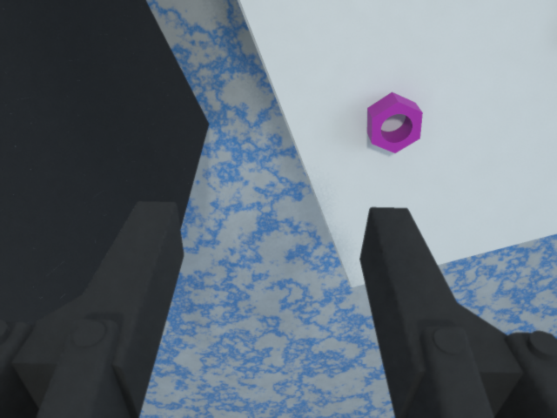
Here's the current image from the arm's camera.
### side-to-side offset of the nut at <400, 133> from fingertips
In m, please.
0.100 m right.

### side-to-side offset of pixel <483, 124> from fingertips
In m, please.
0.171 m right.

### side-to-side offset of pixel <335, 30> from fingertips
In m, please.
0.042 m right.

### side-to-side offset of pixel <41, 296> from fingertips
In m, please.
0.217 m left.

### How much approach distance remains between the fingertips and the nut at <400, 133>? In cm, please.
23.2 cm.

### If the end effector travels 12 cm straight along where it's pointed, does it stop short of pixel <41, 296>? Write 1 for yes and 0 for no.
1

